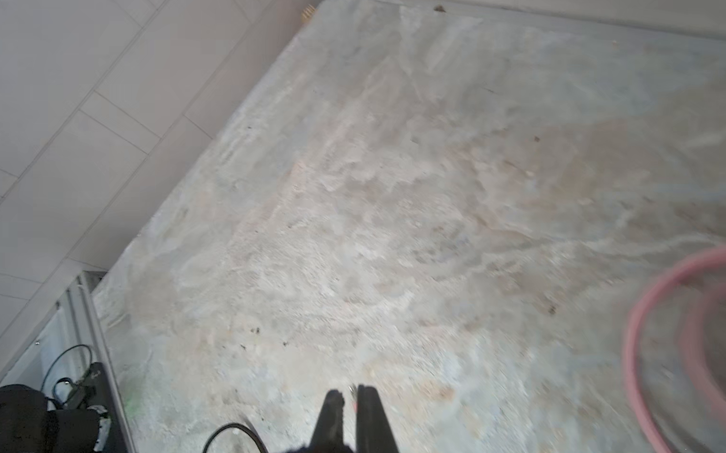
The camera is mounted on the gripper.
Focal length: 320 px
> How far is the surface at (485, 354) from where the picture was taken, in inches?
11.4 in.
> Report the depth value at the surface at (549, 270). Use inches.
11.6 in.
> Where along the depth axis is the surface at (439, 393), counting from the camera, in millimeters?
293 mm.
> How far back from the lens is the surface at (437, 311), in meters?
0.320 m.
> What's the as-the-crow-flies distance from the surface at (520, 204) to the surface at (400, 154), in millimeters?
152 mm.
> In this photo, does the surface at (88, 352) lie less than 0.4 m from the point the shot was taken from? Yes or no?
No.
